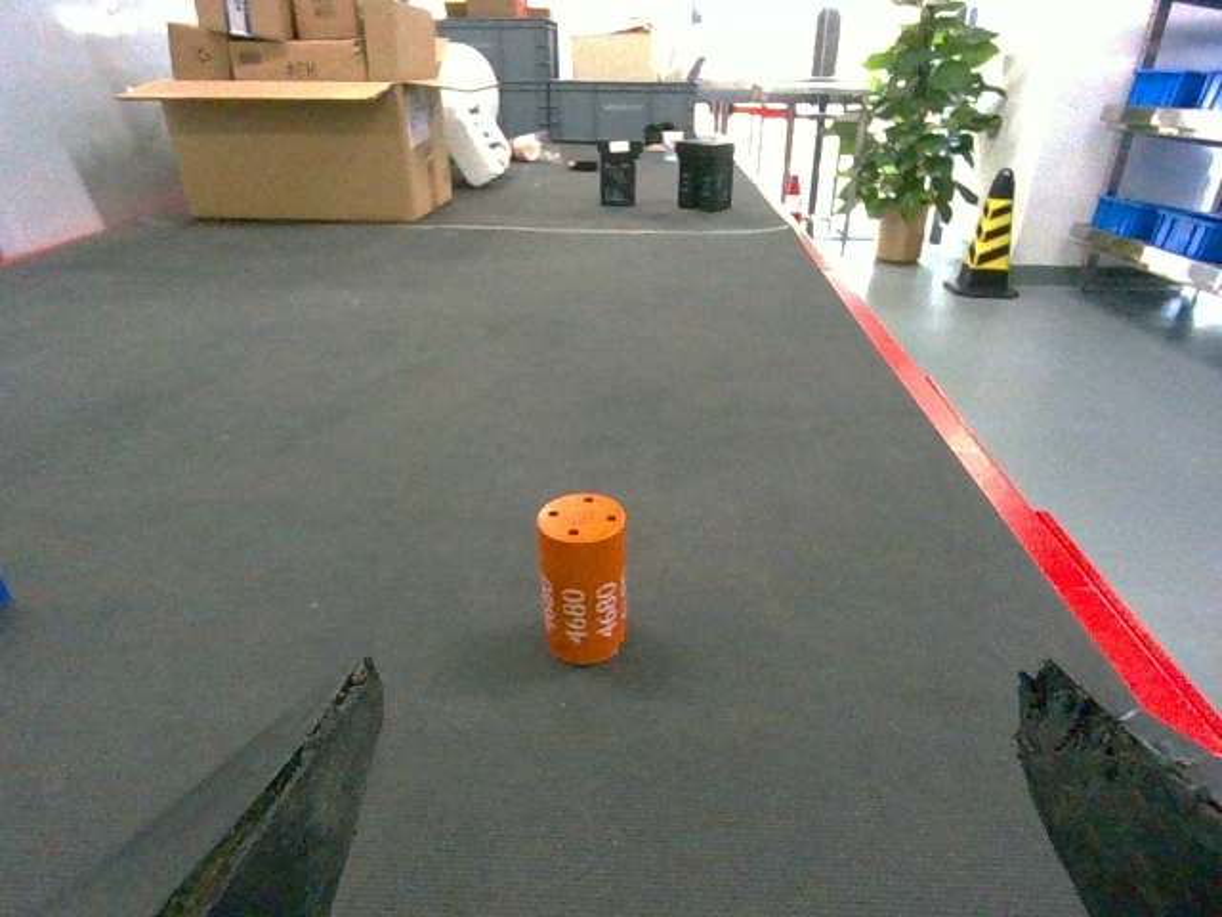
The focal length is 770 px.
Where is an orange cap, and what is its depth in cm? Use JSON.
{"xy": [583, 579], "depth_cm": 37.3}
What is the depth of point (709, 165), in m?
1.55
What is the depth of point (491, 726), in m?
0.36
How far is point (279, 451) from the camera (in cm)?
61.9
